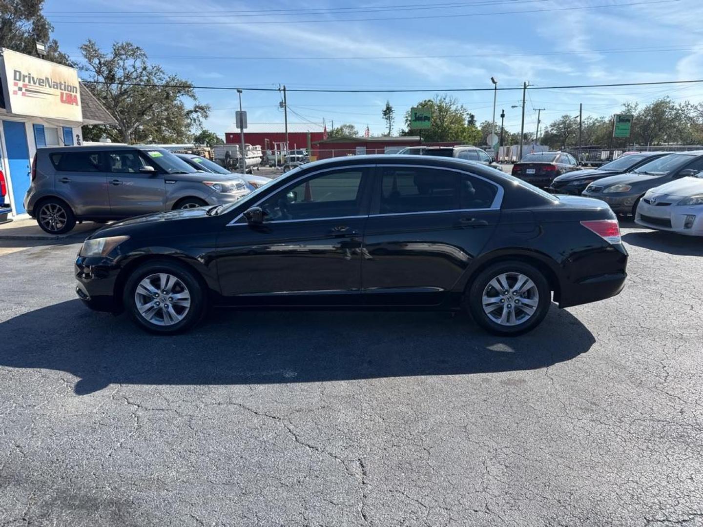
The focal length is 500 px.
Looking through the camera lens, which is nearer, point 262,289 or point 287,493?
point 287,493

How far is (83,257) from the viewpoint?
191 inches

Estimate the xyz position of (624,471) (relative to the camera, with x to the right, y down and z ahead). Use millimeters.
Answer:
(1535, 1167, 2807)

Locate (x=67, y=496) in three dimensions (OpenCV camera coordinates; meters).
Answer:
(-1.51, 1.23, 2.65)

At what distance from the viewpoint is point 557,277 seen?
460 cm

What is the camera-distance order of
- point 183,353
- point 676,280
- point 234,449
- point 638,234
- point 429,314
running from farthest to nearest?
point 638,234, point 676,280, point 429,314, point 183,353, point 234,449

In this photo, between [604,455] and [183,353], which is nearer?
[604,455]

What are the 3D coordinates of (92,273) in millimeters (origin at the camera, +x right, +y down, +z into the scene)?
(-2479, 96, 4773)

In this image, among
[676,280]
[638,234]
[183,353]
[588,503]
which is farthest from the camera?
[638,234]

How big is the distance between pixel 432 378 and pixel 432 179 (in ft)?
6.11

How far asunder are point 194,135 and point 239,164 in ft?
64.2

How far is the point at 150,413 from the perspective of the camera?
11.3ft

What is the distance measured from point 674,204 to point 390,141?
46484 mm

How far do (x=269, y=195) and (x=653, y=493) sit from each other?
365 centimetres

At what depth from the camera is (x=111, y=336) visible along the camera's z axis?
4.82 metres

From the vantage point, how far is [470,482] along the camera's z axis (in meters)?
2.73

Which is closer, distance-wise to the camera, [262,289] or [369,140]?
[262,289]

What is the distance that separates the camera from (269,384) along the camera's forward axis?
151 inches

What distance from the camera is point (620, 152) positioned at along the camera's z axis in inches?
1548

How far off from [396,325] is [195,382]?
2.06m

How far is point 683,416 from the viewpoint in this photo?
132 inches

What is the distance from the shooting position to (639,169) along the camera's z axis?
12070 mm

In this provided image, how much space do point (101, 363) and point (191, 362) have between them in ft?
2.49
